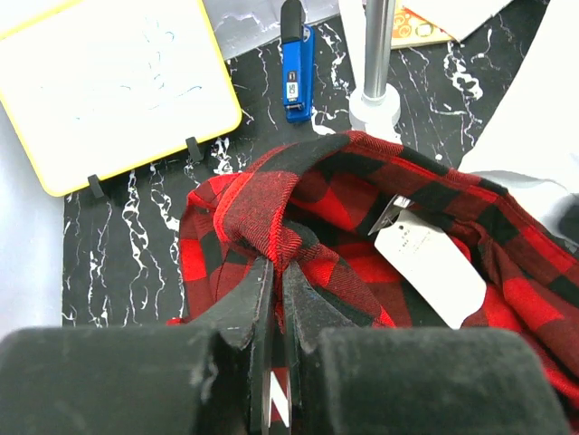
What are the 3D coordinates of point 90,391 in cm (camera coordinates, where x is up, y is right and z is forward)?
(-1.5, -1.7, 3.0)

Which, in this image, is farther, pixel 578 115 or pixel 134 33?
pixel 134 33

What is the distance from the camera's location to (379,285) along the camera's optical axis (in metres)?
0.247

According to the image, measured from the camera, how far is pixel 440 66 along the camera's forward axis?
0.420 metres

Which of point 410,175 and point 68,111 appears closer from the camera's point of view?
point 410,175

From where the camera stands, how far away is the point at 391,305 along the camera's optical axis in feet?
0.800

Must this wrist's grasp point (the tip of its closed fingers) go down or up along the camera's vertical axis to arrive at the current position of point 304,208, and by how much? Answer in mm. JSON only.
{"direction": "up", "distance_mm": 25}

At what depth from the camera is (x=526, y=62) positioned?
378 millimetres

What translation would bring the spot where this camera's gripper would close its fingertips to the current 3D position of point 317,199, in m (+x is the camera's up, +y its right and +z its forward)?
(0.030, 0.022, 0.055)

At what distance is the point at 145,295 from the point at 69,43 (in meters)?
0.329

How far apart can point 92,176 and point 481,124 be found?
18.78 inches

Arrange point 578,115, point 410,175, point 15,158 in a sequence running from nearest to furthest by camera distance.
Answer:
point 410,175 → point 578,115 → point 15,158

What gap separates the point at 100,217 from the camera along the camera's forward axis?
1.608 feet

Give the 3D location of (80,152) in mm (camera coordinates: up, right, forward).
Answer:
(90, -269, 469)

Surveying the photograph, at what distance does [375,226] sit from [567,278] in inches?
5.39

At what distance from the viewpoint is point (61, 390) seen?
30mm

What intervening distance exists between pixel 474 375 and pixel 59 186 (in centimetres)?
55.8

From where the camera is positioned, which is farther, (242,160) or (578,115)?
(242,160)

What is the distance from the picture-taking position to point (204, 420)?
3.5 cm

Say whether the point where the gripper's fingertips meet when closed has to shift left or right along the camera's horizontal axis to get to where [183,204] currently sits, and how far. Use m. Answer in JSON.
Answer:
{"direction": "left", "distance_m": 0.127}

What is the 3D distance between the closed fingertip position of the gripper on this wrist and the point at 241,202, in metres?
0.031

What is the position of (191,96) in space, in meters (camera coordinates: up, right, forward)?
(0.154, -0.114, 0.440)

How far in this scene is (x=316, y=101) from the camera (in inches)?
17.85

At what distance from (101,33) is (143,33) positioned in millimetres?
54

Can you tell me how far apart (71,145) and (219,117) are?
0.207 metres

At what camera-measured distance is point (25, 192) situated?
497 millimetres

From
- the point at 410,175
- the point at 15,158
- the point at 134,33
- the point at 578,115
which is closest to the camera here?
the point at 410,175
